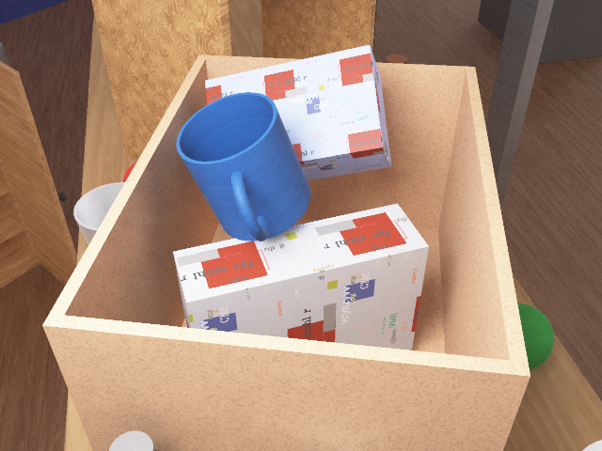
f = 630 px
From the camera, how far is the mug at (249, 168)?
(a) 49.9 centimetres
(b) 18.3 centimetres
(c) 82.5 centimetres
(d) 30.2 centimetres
(a) 49.9 centimetres
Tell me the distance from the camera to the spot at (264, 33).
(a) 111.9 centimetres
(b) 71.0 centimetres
(a) 111.9 centimetres
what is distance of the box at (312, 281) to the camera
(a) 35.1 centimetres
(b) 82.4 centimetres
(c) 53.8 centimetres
(c) 53.8 centimetres
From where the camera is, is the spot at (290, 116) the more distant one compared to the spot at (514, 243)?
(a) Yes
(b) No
(b) No
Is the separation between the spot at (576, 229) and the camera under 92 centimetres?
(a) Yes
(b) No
(b) No
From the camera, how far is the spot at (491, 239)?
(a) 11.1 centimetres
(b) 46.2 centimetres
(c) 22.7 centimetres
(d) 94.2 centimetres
(b) 46.2 centimetres
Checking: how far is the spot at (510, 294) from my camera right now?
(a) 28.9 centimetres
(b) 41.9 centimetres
(b) 41.9 centimetres
